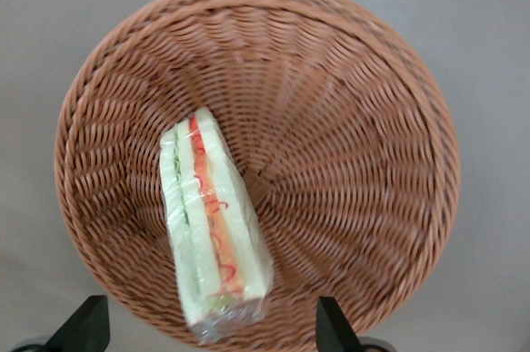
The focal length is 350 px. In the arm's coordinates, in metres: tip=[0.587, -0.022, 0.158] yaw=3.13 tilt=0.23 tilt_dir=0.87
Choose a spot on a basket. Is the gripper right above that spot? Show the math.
Basket: at (339, 148)
Spot straight below the gripper: (231, 252)
Offset right in the picture ≈ 0.070 m
Offset up in the picture ≈ 0.040 m
Picture right, in the arm's axes = (cos(yaw), sin(yaw)) = (cos(3.13), sin(3.13)) = (-1.000, 0.012)
Picture up, in the arm's axes = (-sin(yaw), cos(yaw)) = (-0.012, -1.000)
Move = offset right * picture right + offset up * picture up = 0.070 * (-1.000, 0.012) + 0.040 * (-0.012, -1.000) = (-0.070, -0.039) m
Target = tip + move = (0.587, -0.022) + (-0.070, -0.039) = (0.517, -0.061) m
Length of the move = sqrt((-0.070)^2 + (-0.039)^2) = 0.080 m
Lined up (within 0.02 m)? 0.080 >= 0.02, so no
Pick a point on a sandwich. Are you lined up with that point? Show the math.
Sandwich: at (213, 229)
Spot straight below the gripper: (231, 252)
Offset right in the picture ≈ -0.013 m
Offset up in the picture ≈ 0.008 m
Picture right, in the arm's axes = (cos(yaw), sin(yaw)) = (cos(3.13), sin(3.13)) = (-1.000, 0.012)
Picture up, in the arm's axes = (-sin(yaw), cos(yaw)) = (-0.012, -1.000)
Move = offset right * picture right + offset up * picture up = -0.013 * (-1.000, 0.012) + 0.008 * (-0.012, -1.000) = (0.013, -0.008) m
Target = tip + move = (0.587, -0.022) + (0.013, -0.008) = (0.600, -0.030) m
Length of the move = sqrt(0.013^2 + (-0.008)^2) = 0.015 m
Lined up (within 0.02 m)? 0.015 < 0.02, so yes
